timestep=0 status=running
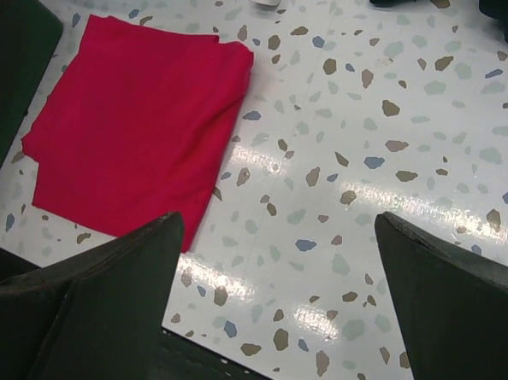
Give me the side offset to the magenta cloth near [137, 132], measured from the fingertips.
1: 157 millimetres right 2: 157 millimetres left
2
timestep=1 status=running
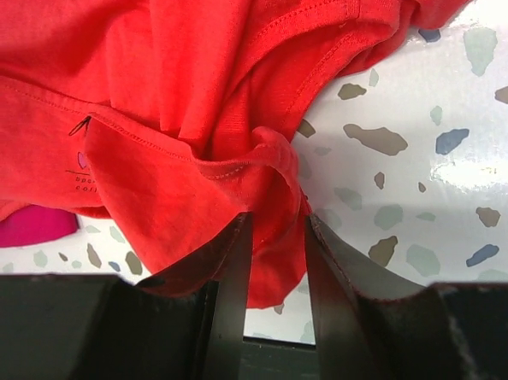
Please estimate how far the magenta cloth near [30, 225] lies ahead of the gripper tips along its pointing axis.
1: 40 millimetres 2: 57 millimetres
2
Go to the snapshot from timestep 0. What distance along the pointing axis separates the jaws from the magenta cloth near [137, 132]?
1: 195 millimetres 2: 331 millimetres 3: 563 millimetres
1
